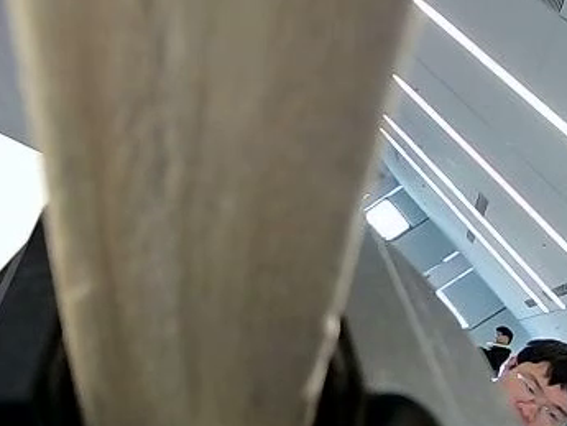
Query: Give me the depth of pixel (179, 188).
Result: 51 millimeters
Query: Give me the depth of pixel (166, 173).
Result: 50 millimeters
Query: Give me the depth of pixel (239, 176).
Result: 51 millimeters
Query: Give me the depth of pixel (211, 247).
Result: 55 millimeters
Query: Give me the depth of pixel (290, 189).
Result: 52 millimeters
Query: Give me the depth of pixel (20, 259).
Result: 62 millimeters
